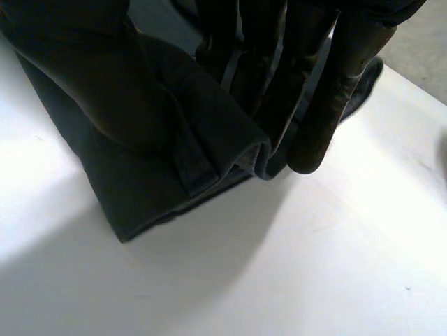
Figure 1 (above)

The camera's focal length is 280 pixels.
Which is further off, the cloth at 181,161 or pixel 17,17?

The cloth at 181,161

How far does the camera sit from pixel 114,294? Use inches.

4.0 inches

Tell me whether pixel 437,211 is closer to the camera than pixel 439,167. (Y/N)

Y

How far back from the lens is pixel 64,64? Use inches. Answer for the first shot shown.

2.5 inches

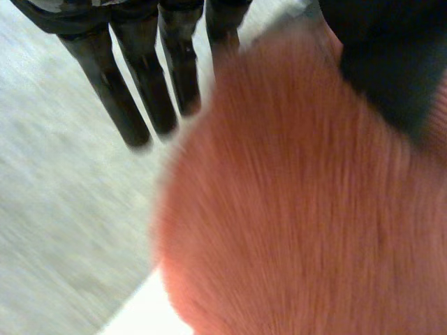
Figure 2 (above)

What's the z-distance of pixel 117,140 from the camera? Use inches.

28.3 inches

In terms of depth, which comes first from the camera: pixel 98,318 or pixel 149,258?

Pixel 98,318

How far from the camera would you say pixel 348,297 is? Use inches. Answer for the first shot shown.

5.7 inches

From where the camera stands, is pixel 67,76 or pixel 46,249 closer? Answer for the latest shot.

Pixel 46,249

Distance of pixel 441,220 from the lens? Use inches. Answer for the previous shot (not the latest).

9.3 inches

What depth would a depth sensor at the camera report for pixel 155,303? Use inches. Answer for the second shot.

20.7 inches

